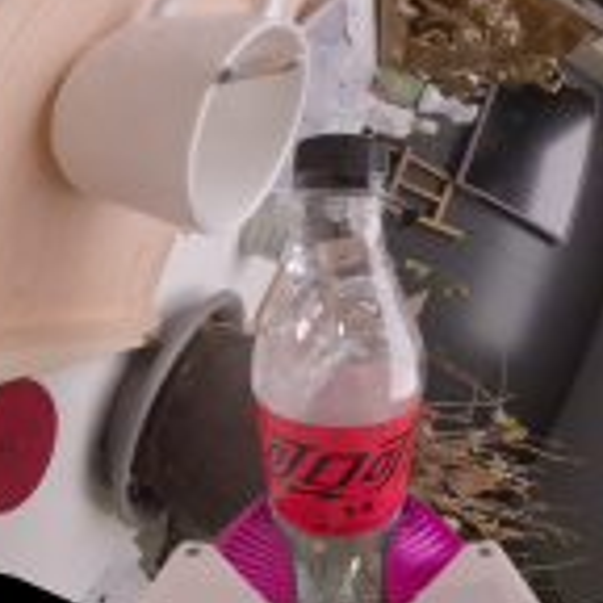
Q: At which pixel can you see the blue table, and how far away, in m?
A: I'd need a view that shows the blue table, and this one doesn't.
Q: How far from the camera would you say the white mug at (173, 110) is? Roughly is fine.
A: 0.1 m.
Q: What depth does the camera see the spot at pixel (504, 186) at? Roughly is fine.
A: 2.1 m.
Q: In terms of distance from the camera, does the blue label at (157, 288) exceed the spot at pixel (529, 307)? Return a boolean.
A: This image doesn't seem to have a blue label in it.
